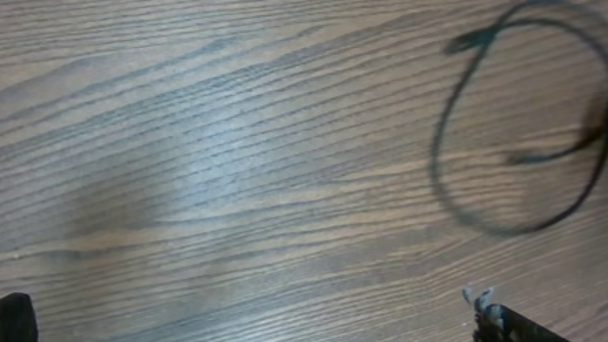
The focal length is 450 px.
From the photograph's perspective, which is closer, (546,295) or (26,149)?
(26,149)

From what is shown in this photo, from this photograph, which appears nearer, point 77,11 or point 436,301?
point 77,11

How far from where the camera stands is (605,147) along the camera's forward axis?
0.43 m

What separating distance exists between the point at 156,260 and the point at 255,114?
12.7cm

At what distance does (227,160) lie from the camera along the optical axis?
32.4 cm

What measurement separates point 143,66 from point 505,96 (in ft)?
0.99

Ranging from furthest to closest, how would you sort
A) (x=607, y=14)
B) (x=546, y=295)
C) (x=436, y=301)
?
(x=607, y=14)
(x=546, y=295)
(x=436, y=301)

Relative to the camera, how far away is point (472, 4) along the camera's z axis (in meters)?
0.39

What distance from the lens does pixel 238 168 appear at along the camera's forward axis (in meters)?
0.33

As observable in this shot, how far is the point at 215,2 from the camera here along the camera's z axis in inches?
12.74

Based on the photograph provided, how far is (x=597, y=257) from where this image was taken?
16.77 inches

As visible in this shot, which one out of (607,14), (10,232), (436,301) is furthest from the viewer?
(607,14)

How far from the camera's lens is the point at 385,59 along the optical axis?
0.36m

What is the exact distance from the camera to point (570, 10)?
42.3 centimetres

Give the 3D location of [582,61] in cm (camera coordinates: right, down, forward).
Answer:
(25.2, -10.0, 42.6)

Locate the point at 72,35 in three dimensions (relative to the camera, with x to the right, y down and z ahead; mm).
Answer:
(-160, -94, 292)

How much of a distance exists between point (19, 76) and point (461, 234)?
0.35 m

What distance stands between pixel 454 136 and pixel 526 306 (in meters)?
0.16

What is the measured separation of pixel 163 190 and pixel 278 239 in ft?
0.30

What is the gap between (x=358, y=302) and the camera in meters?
0.35

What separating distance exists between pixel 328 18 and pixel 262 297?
0.22 metres

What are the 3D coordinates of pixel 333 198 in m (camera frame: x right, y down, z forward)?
(0.022, 0.021, 0.349)

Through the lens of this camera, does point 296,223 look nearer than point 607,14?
Yes
